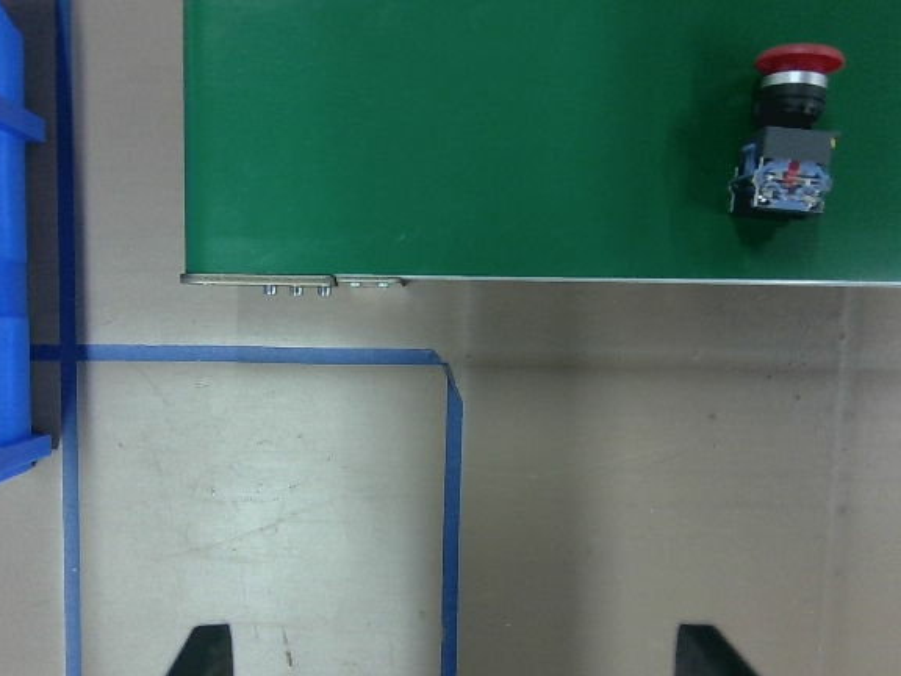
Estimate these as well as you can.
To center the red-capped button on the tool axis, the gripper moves 7.2 in to the right and 7.4 in up.
